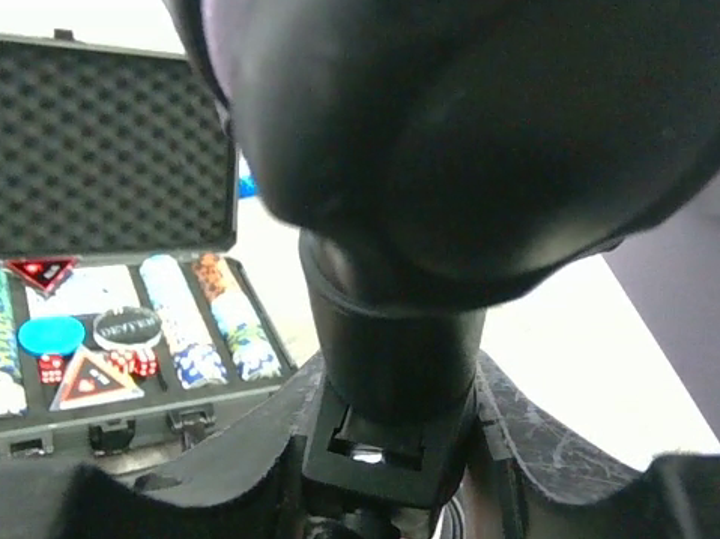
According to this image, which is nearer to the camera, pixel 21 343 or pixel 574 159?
pixel 574 159

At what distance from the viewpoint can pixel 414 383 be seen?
0.10 meters

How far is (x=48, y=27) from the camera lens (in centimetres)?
66.3

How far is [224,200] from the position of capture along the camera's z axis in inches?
28.96

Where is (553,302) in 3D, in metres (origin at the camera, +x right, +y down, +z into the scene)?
(0.264, 0.045, 0.863)

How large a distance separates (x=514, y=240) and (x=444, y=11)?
22 millimetres

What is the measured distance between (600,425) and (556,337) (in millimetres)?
156

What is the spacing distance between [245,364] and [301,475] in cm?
51.5

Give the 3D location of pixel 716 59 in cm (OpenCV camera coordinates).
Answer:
(3.0, -1.8, 5.3)

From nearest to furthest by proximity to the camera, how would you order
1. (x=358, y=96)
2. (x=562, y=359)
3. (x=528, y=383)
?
(x=358, y=96)
(x=528, y=383)
(x=562, y=359)

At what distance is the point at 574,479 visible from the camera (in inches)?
2.79

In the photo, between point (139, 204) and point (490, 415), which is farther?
point (139, 204)

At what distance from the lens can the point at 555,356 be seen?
0.83m

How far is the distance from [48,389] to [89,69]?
0.29m

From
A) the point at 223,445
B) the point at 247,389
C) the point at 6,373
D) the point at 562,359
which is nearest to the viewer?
the point at 223,445

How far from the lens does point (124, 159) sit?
673mm

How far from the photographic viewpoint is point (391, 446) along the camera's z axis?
0.11m

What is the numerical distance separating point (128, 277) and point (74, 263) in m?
0.05

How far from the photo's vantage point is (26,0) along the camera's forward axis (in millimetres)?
638

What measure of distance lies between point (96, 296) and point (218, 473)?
1.935 ft

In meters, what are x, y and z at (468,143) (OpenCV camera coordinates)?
(0.009, -0.011, 0.054)

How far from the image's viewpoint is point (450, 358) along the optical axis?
0.10 m

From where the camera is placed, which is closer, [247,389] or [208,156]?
[247,389]
